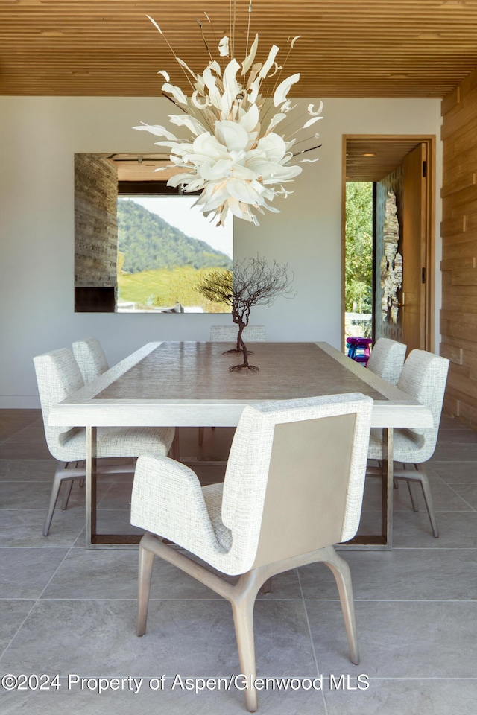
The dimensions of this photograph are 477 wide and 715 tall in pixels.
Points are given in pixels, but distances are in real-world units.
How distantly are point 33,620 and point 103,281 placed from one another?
14.1ft

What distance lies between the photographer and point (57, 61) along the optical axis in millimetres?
5000

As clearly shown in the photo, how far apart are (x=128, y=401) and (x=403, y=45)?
3.62m

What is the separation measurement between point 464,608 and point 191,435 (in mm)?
2980

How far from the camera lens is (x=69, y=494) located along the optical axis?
3363mm

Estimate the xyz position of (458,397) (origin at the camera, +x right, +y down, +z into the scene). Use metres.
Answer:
(1.80, 0.33, 5.48)

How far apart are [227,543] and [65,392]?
1240 millimetres

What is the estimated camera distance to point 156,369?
122 inches

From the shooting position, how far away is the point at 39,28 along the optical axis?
4391mm

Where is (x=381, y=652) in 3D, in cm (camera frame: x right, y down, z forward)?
(42, 86, 196)

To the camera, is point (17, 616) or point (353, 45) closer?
point (17, 616)

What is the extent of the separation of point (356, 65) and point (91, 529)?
158 inches

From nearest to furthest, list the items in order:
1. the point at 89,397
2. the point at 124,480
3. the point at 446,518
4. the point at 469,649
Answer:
the point at 469,649 → the point at 89,397 → the point at 446,518 → the point at 124,480

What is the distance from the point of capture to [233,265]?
19.9 feet

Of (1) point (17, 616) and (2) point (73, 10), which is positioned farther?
(2) point (73, 10)

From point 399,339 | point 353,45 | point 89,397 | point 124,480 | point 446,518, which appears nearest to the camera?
point 89,397

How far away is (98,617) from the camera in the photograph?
2.16 metres

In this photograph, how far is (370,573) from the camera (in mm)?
2508

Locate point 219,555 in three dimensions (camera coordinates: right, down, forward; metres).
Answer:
(-0.05, 0.50, 1.71)

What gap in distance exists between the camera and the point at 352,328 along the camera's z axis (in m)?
11.6

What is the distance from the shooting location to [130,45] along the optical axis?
4633 millimetres

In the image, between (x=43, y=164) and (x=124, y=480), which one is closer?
(x=124, y=480)

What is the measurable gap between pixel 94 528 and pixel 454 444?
283 centimetres
